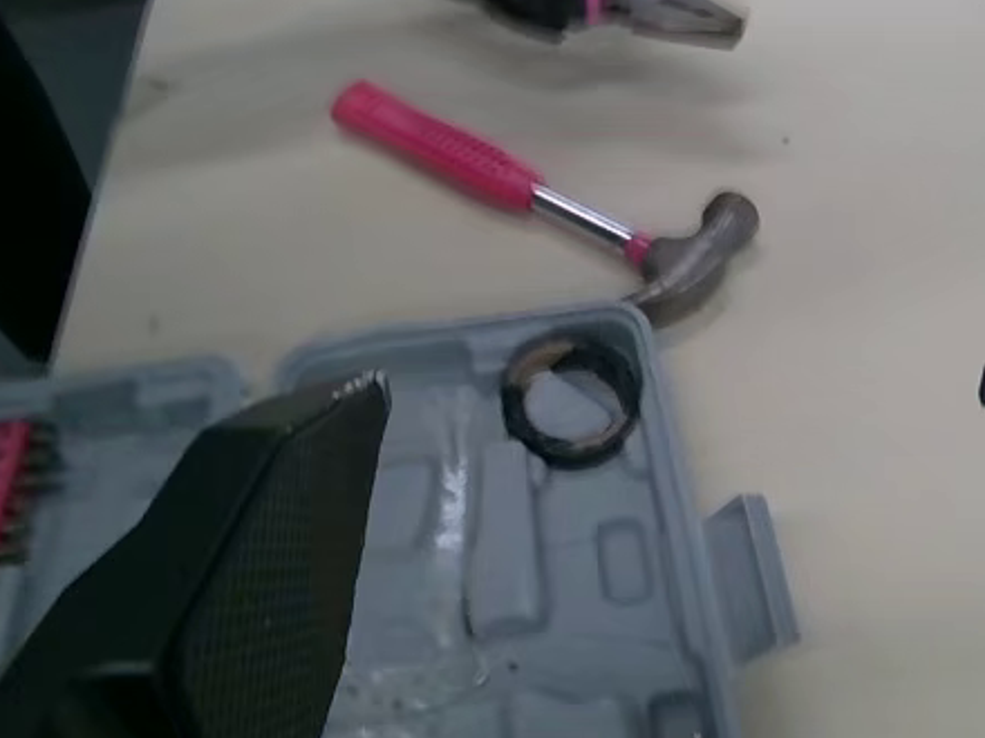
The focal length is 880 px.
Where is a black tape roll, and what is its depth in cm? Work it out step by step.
Pixel: (556, 354)
Edges: (515, 358), (626, 438)
Size in pixels = sqrt((626 - 515)^2 + (438 - 358)^2) = 137 px
Actual size ≈ 4.5 cm
Distance from the camera = focal length * actual size / size in pixels = 880 * 4.5 / 137 = 28.9 cm
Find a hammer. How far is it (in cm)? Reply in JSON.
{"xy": [683, 267], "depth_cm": 30.2}
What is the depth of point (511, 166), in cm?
33.3
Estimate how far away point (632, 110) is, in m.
0.371
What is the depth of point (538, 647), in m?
0.233
